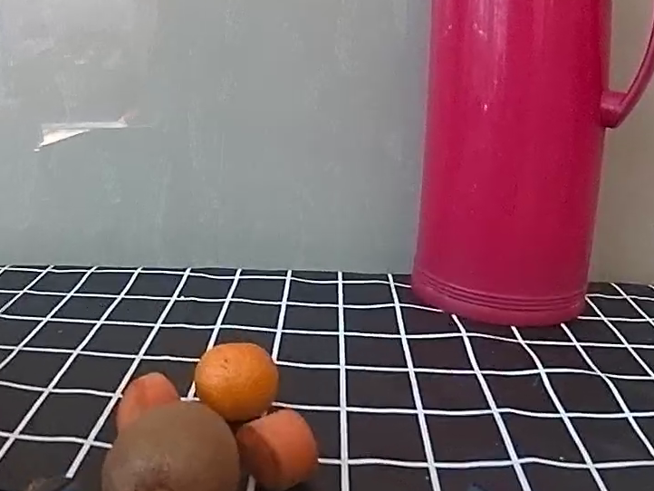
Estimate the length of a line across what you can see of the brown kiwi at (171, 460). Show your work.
Actual size ≈ 4.7 cm
Edge pixels: (116, 441), (239, 483)
Size in the image = √((239 - 116)² + (483 - 441)²) = 130 px
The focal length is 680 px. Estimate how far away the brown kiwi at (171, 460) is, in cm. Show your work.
Depth = focal length × actual size / size in the image = 680 × 4.7 / 130 = 24.6 cm
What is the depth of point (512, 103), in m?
0.401
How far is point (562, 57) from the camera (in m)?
0.382
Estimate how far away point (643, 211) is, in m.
0.525
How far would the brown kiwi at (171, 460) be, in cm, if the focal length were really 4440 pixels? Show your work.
Depth = focal length × actual size / size in the image = 4440 × 4.7 / 130 = 160.5 cm
